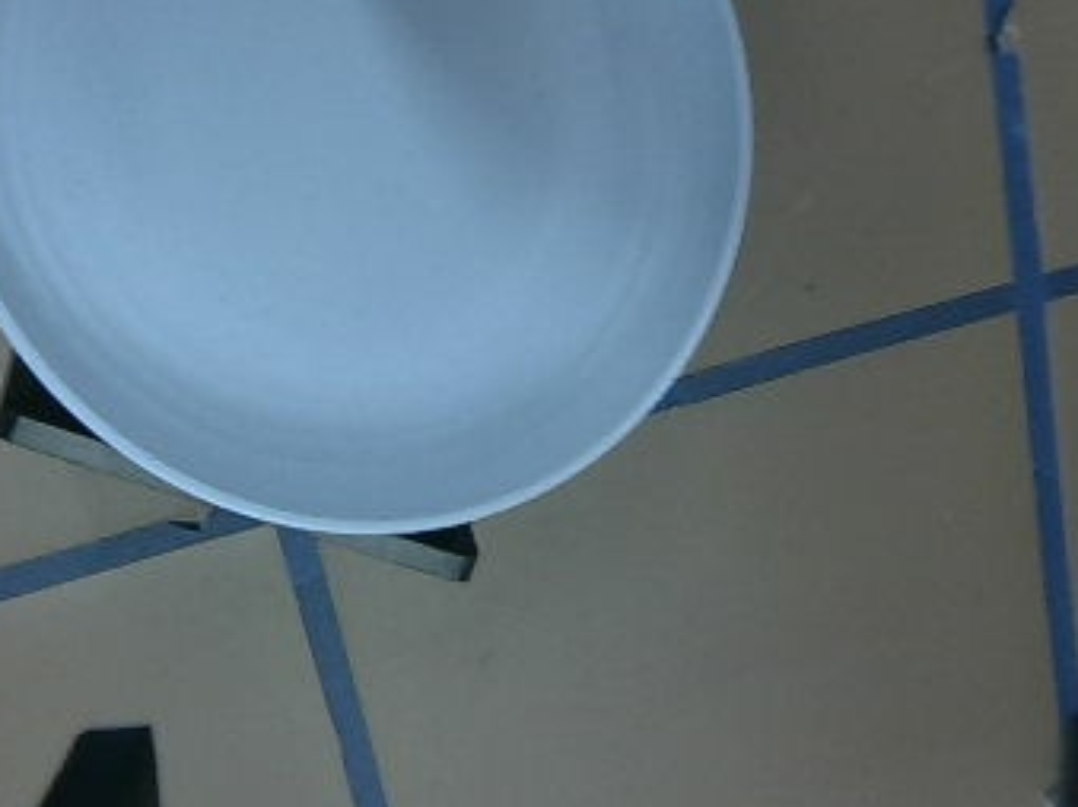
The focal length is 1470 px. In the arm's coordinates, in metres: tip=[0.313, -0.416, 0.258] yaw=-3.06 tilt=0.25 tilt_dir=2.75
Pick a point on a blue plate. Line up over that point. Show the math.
Blue plate: pixel (338, 147)
Where the gripper would land: (337, 263)
Gap right in the picture: about 0.002 m
Gap up in the picture: about 0.029 m
Picture right, in the arm's axes = (cos(yaw), sin(yaw)) = (cos(-3.06), sin(-3.06)) = (-0.997, -0.082)
Picture up, in the arm's axes = (-sin(yaw), cos(yaw)) = (0.082, -0.997)
Move = gap right * picture right + gap up * picture up = 0.002 * (-0.997, -0.082) + 0.029 * (0.082, -0.997) = (0.000, -0.029) m
New position = tip + move = (0.313, -0.416) + (0.000, -0.029) = (0.313, -0.445) m
Length of the move = sqrt(0.000^2 + (-0.029)^2) = 0.029 m
Lined up before the move (within 0.02 m)? 0.029 >= 0.02, so no
